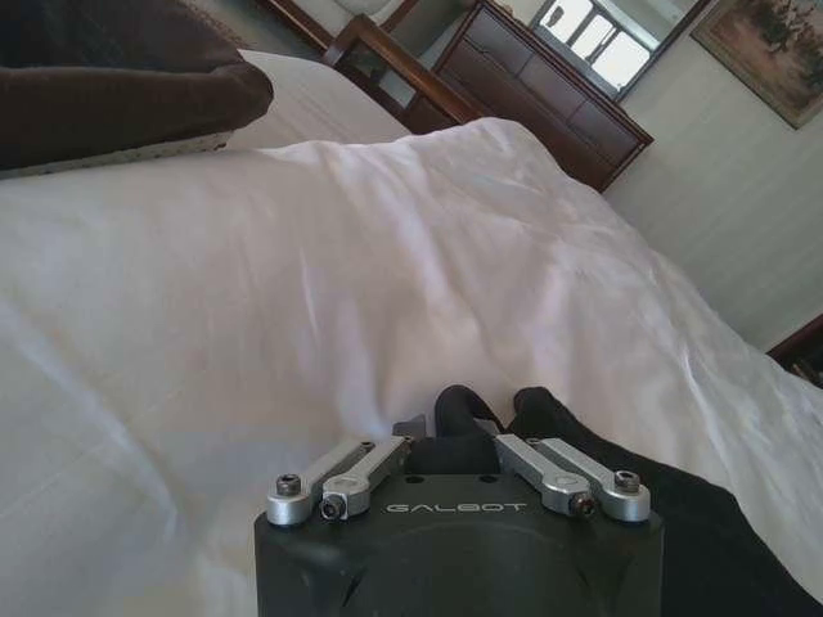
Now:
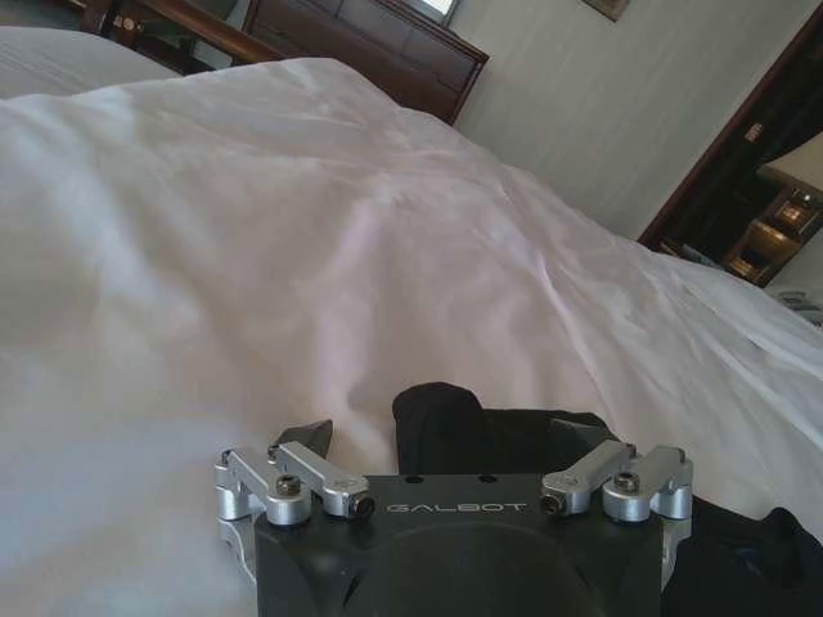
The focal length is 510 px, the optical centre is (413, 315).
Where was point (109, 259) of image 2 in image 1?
[433, 280]
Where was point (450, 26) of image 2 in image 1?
[621, 103]
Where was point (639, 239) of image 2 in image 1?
[770, 353]
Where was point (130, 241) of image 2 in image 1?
[441, 270]
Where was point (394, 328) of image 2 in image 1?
[581, 375]
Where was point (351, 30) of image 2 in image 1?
[527, 90]
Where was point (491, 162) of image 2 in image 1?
[642, 246]
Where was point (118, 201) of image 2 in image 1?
[432, 240]
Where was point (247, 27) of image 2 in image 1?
[436, 70]
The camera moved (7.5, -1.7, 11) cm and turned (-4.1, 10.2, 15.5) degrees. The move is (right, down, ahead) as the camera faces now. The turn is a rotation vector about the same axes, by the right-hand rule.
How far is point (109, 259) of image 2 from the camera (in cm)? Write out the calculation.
In image 1: (433, 280)
Lens distortion: small
With the camera's turn undone = (433, 280) rotated by (4.1, -10.2, -15.5) degrees = (327, 251)
Shift in x = 327 − 109 = 218 px
Pixels from centre = 327 − 413 = -86 px
Depth = (focal length × move right − pixels from centre × move ahead) ÷ shift = (510 × 7.5 − (-86) × 11) ÷ 218 = (3825 − (-946)) ÷ 218 = 4771 ÷ 218 = 21.9 cm
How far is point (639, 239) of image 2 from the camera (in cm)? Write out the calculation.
In image 1: (770, 353)
Lens distortion: small
With the camera's turn undone = (770, 353) rotated by (4.1, -10.2, -15.5) degrees = (643, 239)
Shift in x = 643 − 639 = 4 px, too small to triangulate
Estimated depth ≈ 336.7 cm
